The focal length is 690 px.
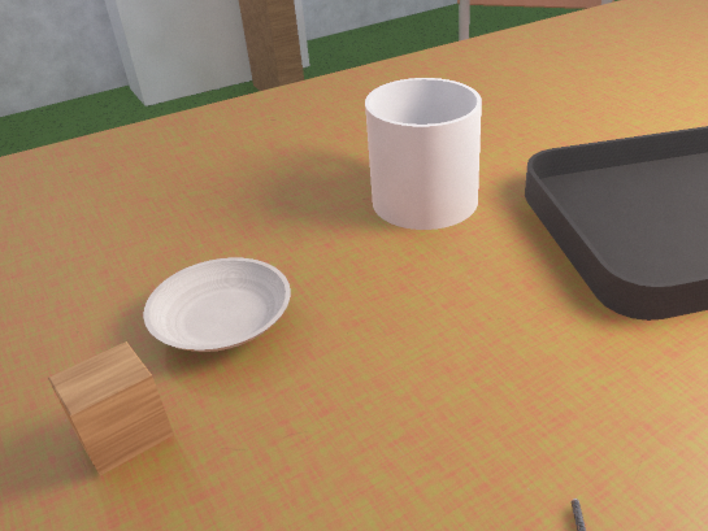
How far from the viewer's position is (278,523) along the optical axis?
1.042 ft

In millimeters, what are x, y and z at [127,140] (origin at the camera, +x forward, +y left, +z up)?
(641, 197, 109)

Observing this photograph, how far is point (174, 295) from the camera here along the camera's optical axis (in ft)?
1.451

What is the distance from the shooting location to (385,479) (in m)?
0.330

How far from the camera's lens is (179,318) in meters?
0.433

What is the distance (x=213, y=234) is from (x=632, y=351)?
297 mm

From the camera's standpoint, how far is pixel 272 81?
9.209 feet

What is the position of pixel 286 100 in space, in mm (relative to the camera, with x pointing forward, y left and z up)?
(691, 64, 160)

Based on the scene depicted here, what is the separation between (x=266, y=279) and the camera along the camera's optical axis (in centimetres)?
44.6

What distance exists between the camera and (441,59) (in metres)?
0.757

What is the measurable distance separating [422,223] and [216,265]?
0.144 metres

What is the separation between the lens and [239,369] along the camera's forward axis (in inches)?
15.72

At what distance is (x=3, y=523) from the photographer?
1.094ft

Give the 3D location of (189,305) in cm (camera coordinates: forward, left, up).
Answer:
(44.2, 10.0, -2.5)

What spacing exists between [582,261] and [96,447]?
0.296m
